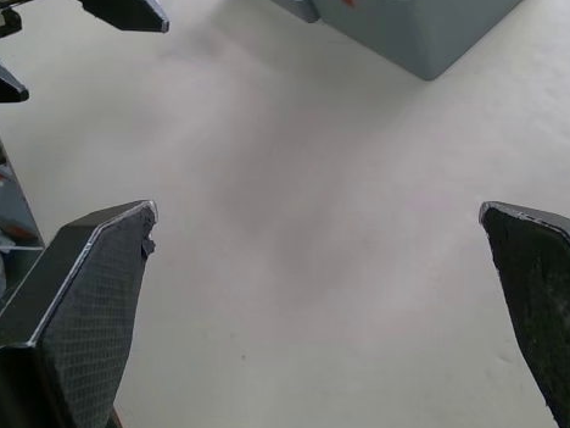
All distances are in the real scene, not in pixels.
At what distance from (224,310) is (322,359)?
45 millimetres

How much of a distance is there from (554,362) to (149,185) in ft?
0.65

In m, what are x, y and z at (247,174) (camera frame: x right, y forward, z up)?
(-0.017, 0.215, 0.018)

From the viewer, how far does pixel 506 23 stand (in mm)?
193

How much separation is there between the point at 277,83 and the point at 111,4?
84 millimetres

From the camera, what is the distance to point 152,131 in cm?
25.3

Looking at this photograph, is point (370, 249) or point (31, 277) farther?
point (370, 249)

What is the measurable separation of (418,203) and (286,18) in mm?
133

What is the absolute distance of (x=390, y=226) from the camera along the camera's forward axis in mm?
177

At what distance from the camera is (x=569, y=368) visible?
0.242 ft

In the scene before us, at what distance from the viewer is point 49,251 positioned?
0.08 m

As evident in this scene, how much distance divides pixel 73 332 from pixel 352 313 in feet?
0.38

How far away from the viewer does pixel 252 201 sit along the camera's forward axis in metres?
0.21

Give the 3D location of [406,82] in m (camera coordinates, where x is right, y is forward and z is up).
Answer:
(0.052, 0.202, 0.056)

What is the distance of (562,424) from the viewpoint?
0.08 metres

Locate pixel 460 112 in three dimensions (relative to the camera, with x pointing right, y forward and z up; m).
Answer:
(0.069, 0.185, 0.040)

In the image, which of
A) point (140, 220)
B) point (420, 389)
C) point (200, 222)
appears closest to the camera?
point (140, 220)

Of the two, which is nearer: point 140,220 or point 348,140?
point 140,220

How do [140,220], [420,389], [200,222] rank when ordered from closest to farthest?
1. [140,220]
2. [420,389]
3. [200,222]

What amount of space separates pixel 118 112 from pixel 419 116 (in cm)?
17.2

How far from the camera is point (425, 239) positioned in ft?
0.55

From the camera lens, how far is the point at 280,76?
23.3 centimetres

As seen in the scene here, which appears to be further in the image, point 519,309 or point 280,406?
point 280,406
